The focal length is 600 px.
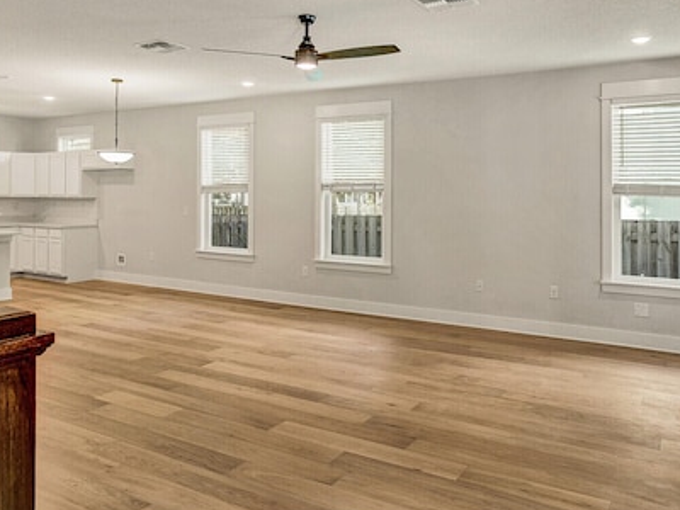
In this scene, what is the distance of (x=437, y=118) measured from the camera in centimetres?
640

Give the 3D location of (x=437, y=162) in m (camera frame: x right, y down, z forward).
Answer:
(1.07, -1.02, 6.43)

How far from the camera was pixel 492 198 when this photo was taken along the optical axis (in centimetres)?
614

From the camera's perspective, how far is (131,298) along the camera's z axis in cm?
790

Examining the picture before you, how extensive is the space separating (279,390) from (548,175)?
3406 mm

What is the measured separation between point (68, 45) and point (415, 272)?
13.4 ft

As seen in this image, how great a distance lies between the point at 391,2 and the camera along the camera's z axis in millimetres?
3841

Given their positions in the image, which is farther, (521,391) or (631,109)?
(631,109)

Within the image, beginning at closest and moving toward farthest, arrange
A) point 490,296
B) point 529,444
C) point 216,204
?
1. point 529,444
2. point 490,296
3. point 216,204

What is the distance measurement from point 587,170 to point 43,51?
204 inches

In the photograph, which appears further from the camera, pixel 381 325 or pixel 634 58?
pixel 381 325

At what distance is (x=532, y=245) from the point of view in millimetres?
5960

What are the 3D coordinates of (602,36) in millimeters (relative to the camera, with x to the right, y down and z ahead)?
(2080, -1730, 4545)

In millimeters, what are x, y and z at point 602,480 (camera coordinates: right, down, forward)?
(1288, 1098, 2960)

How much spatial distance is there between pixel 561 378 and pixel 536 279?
1.59m

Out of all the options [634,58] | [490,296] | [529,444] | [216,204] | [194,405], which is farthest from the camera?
[216,204]

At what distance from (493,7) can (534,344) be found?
10.3 ft

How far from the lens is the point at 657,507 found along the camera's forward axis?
271 centimetres

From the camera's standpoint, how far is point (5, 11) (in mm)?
4167

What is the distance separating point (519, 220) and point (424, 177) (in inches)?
45.3

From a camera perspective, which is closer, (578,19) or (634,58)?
(578,19)

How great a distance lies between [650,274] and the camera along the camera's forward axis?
217 inches

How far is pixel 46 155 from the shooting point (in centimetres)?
959
